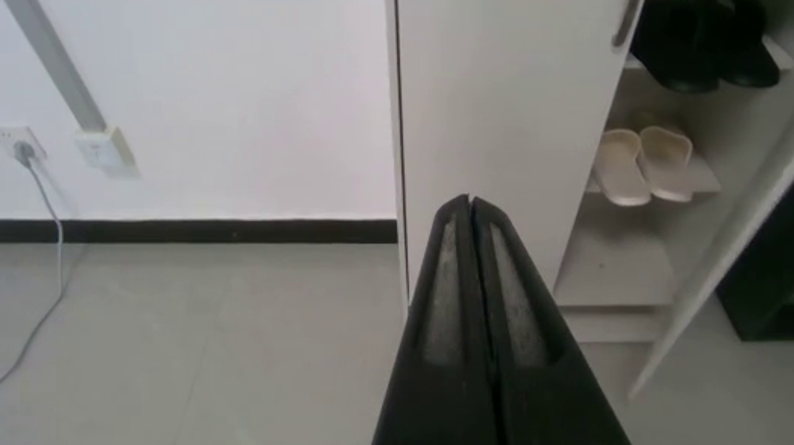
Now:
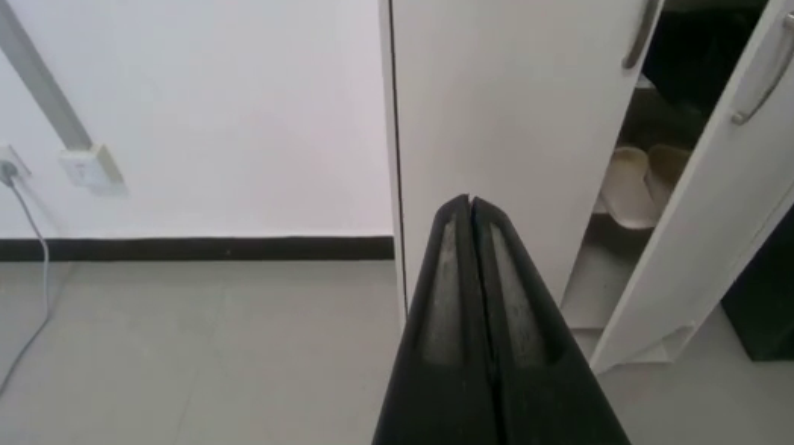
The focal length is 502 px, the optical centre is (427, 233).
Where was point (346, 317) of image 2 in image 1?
[349, 297]
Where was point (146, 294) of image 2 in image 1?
[156, 274]
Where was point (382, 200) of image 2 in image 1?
[386, 185]
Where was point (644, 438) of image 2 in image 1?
[637, 412]
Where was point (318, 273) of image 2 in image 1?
[323, 255]
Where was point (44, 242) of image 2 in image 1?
[59, 223]
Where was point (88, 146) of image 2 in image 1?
[103, 127]
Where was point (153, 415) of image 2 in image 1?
[164, 387]
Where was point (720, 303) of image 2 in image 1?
[712, 286]
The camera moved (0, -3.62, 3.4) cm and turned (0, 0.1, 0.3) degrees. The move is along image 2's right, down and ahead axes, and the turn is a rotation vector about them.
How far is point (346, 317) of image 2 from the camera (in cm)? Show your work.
Match in image 1: (349, 297)
Lens distortion: small
With the camera's turn undone = (349, 297) rotated by (0, -0.1, -0.3) degrees = (348, 297)
Shift in y = 297 − 317 = -20 px
Pixels from centre = 297 − 233 = 64 px
Depth = (focal length × move down − pixels from centre × move ahead) ÷ shift = (502 × (-3.62) − 64 × 3.4) ÷ (-20) = (-1817.24 − 217.6) ÷ (-20) = -2034.84 ÷ (-20) = 101.7 cm
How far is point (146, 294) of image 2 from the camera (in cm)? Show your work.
Match in image 1: (156, 274)
Lens distortion: small
With the camera's turn undone = (156, 274) rotated by (0, -0.1, -0.3) degrees = (155, 275)
Shift in y = 275 − 294 = -19 px
Pixels from centre = 275 − 233 = 42 px
Depth = (focal length × move down − pixels from centre × move ahead) ÷ shift = (502 × (-3.62) − 42 × 3.4) ÷ (-19) = (-1817.24 − 142.8) ÷ (-19) = -1960.04 ÷ (-19) = 103.2 cm
